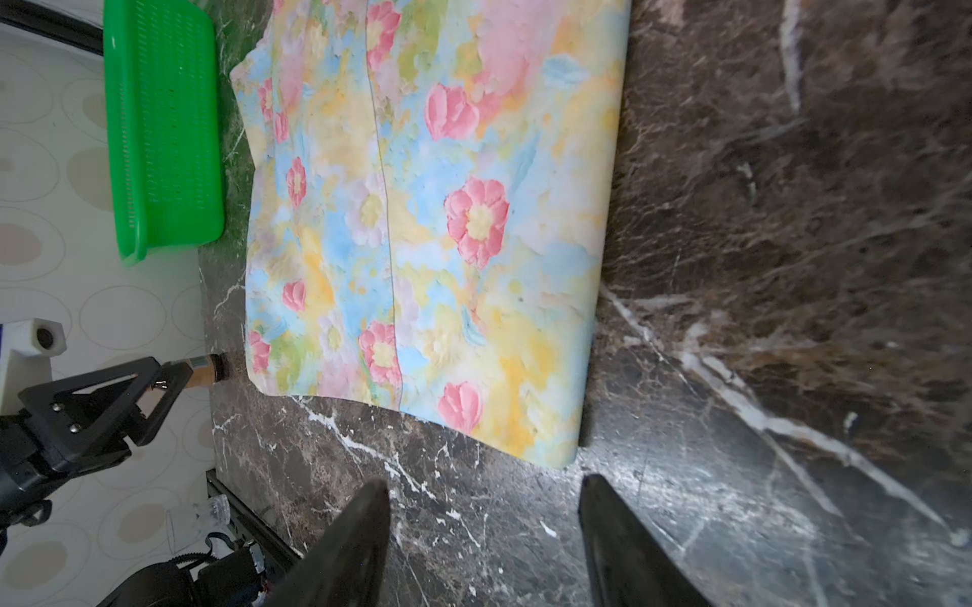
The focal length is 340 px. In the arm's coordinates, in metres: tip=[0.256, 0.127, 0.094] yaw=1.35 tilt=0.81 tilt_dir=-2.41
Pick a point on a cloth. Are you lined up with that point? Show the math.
Cloth: at (430, 117)
Where the gripper would land, going straight down: (599, 411)
Gap right in the image: about -0.088 m
Gap up in the image: about 0.144 m
Image right, in the arm's axes = (cos(yaw), sin(yaw)) = (cos(1.35), sin(1.35)) = (0.219, 0.976)
Image up, in the arm's axes = (-sin(yaw), cos(yaw)) = (-0.976, 0.219)
Move = gap right * image right + gap up * image up = -0.088 * (0.219, 0.976) + 0.144 * (-0.976, 0.219) = (-0.160, -0.054) m
New position = tip + move = (0.256, 0.127) + (-0.160, -0.054) = (0.096, 0.073) m
Distance to move = sqrt((-0.160)^2 + (-0.054)^2) = 0.169 m
Lined up (within 0.02 m)? 0.169 >= 0.02, so no
